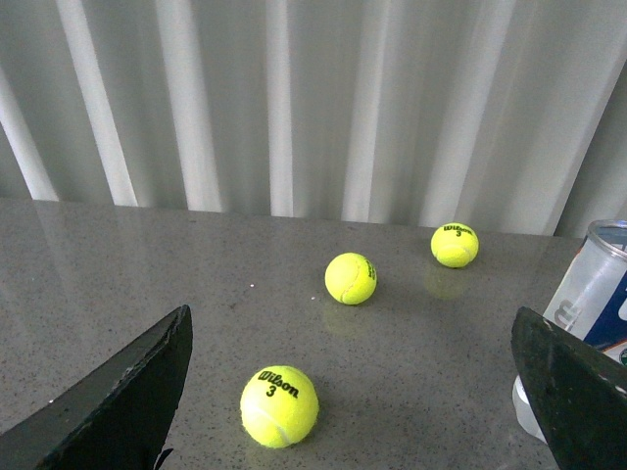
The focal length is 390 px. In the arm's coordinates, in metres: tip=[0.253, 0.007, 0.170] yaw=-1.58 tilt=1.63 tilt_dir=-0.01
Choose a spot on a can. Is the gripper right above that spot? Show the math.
Can: pixel (588, 305)
Where the gripper would land: below the picture
Offset right in the picture ≈ 0.206 m
Offset up in the picture ≈ 0.162 m
Picture right, in the arm's axes = (cos(yaw), sin(yaw)) = (cos(-1.58), sin(-1.58)) = (-0.009, -1.000)
Picture up, in the arm's axes = (-sin(yaw), cos(yaw)) = (1.000, -0.009)
Move = offset right × picture right + offset up × picture up = 0.206 × (-0.009, -1.000) + 0.162 × (1.000, -0.009) = (0.160, -0.207) m
New position = tip + move = (0.253, 0.007) + (0.160, -0.207) = (0.413, -0.200) m
Length of the move = √(0.160² + (-0.207)²) = 0.262 m
Lined up (within 0.02 m)? 0.262 ≥ 0.02, so no
